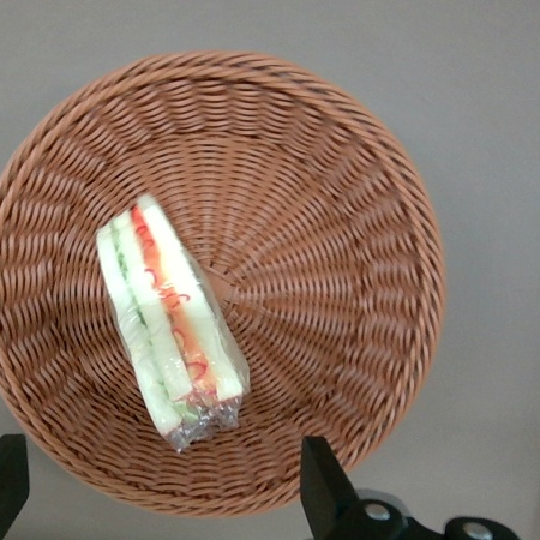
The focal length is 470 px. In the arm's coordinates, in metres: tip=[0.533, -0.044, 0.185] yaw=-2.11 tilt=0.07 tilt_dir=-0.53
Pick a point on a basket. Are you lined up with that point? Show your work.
Basket: at (286, 189)
Going straight down, the gripper lands at: (176, 390)
Offset right in the picture ~ 0.072 m
Offset up in the picture ~ 0.107 m
Picture right, in the arm's axes = (cos(yaw), sin(yaw)) = (cos(-2.11), sin(-2.11)) = (-0.513, -0.858)
Picture up, in the arm's axes = (-sin(yaw), cos(yaw)) = (0.858, -0.513)
Move = offset right * picture right + offset up * picture up = 0.072 * (-0.513, -0.858) + 0.107 * (0.858, -0.513) = (0.055, -0.117) m
Goal = tip + move = (0.533, -0.044) + (0.055, -0.117) = (0.588, -0.161) m
Length of the move = sqrt(0.055**2 + (-0.117)**2) = 0.129 m
Lined up (within 0.02 m)? 0.129 >= 0.02, so no
